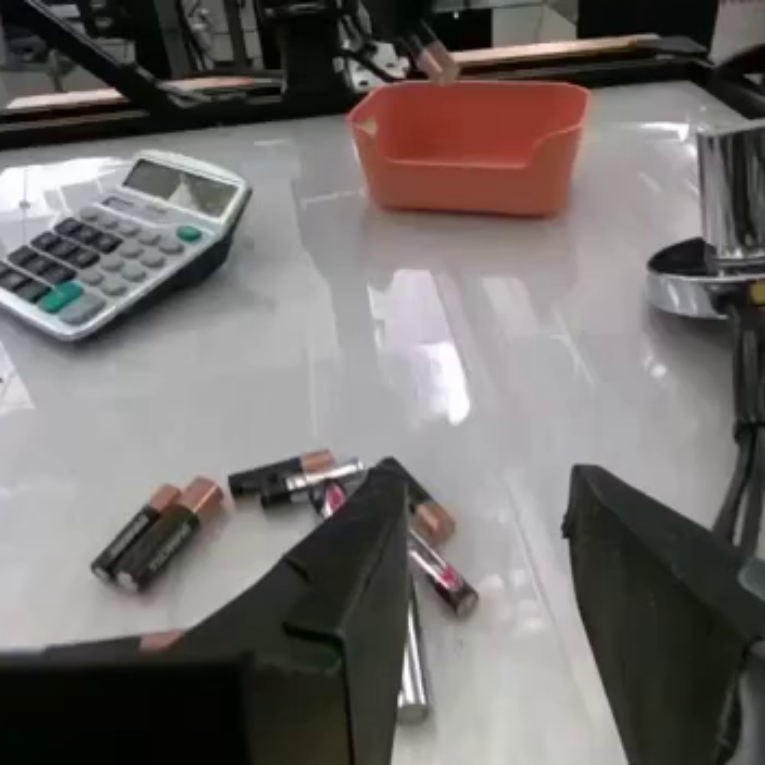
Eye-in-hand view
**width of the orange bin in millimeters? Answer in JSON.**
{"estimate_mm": 145}

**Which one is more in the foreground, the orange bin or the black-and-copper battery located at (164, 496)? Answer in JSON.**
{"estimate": "black-and-copper battery"}

